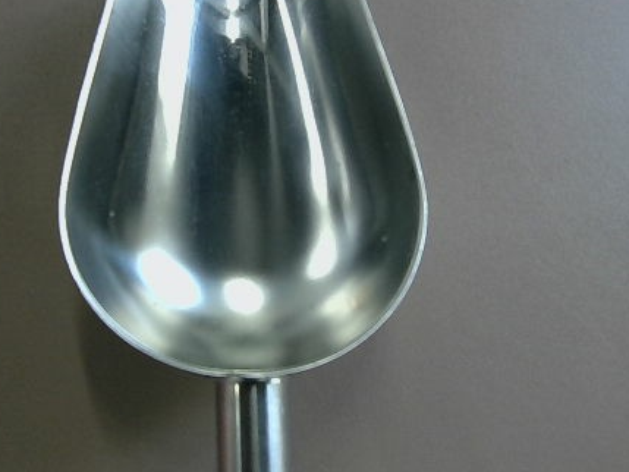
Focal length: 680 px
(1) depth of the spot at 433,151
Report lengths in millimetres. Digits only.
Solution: 231
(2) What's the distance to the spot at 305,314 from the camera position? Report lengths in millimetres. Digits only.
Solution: 189
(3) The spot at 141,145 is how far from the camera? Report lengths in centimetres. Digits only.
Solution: 19.7
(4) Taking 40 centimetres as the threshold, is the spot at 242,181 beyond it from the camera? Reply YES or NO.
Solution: NO
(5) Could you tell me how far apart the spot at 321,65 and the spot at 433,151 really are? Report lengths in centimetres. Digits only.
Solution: 5.0
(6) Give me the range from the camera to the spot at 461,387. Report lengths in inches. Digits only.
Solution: 8.8
